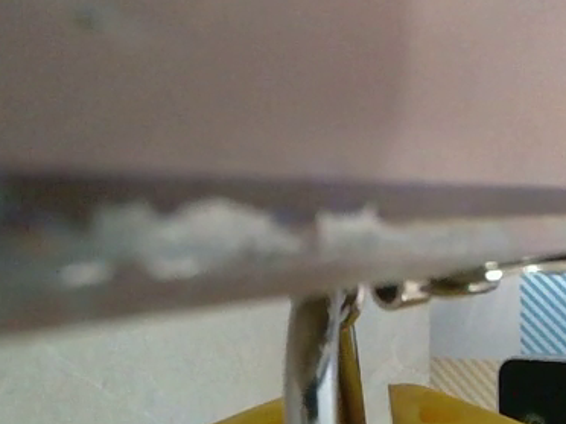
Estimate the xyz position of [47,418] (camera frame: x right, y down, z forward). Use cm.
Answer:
(-5.7, 5.0, 15.4)

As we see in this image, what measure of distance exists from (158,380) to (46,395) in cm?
4.3

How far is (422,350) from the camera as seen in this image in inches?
19.86

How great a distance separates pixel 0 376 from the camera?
0.142 meters

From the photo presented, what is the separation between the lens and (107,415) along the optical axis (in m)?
0.172

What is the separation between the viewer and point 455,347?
585 millimetres

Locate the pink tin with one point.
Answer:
(329,18)

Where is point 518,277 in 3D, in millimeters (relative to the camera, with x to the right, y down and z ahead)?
(228, 64, 562)

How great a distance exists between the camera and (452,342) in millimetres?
586

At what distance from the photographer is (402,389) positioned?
8.4 cm

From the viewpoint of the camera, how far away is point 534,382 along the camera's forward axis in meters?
0.181

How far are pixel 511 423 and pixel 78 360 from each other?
0.398 feet

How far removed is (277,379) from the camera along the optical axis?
0.264 m
